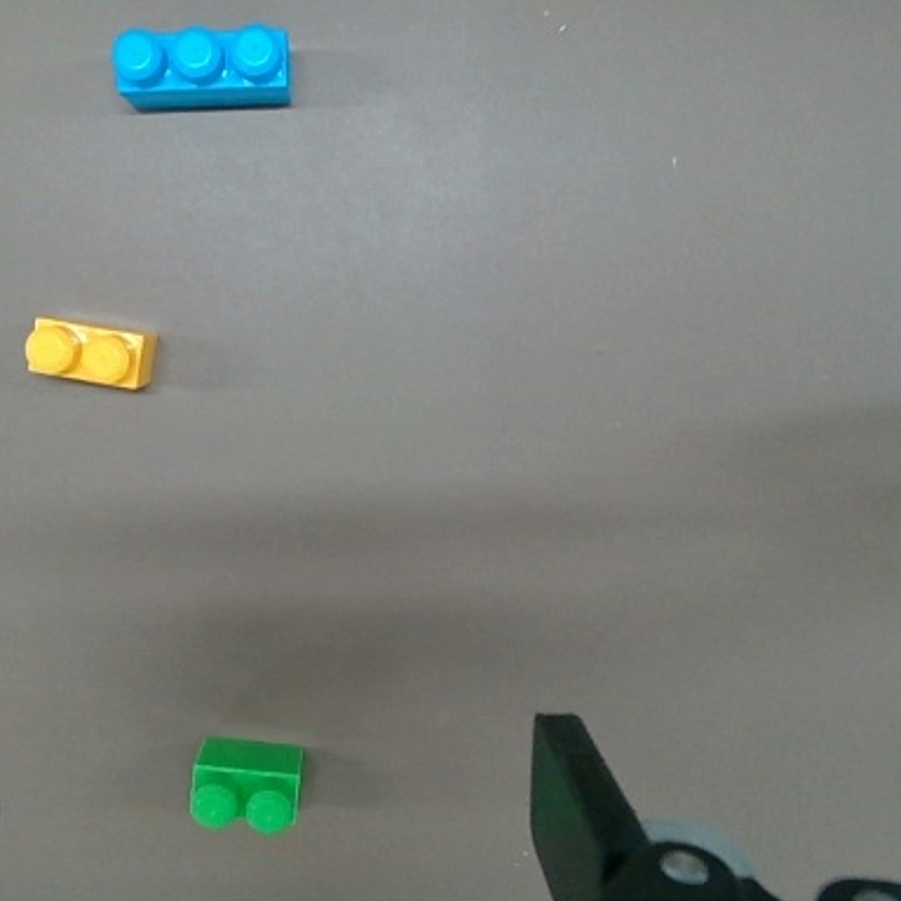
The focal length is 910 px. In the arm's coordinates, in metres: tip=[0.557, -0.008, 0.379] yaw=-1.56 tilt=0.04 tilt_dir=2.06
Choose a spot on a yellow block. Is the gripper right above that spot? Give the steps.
Yellow block: pixel (80, 353)
Spot straight below the gripper: (331, 424)
Offset right in the picture ≈ -0.136 m
Offset up in the picture ≈ 0.048 m
Picture right, in the arm's axes = (cos(yaw), sin(yaw)) = (cos(-1.56), sin(-1.56)) = (0.011, -1.000)
Picture up, in the arm's axes = (-sin(yaw), cos(yaw)) = (1.000, 0.011)
Move = offset right * picture right + offset up * picture up = -0.136 * (0.011, -1.000) + 0.048 * (1.000, 0.011) = (0.047, 0.137) m
New position = tip + move = (0.557, -0.008) + (0.047, 0.137) = (0.604, 0.129) m
Distance to move = sqrt(0.047^2 + 0.137^2) = 0.145 m
Lined up (within 0.02 m)? 0.145 >= 0.02, so no
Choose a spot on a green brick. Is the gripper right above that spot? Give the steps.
Green brick: pixel (242, 777)
Spot straight below the gripper: (331, 424)
Offset right in the picture ≈ -0.055 m
Offset up in the picture ≈ -0.201 m
Picture right, in the arm's axes = (cos(yaw), sin(yaw)) = (cos(-1.56), sin(-1.56)) = (0.011, -1.000)
Picture up, in the arm's axes = (-sin(yaw), cos(yaw)) = (1.000, 0.011)
Move = offset right * picture right + offset up * picture up = -0.055 * (0.011, -1.000) + (-0.201) * (1.000, 0.011) = (-0.202, 0.053) m
New position = tip + move = (0.557, -0.008) + (-0.202, 0.053) = (0.355, 0.045) m
Distance to move = sqrt((-0.202)^2 + 0.053^2) = 0.209 m
Lined up (within 0.02 m)? 0.209 >= 0.02, so no
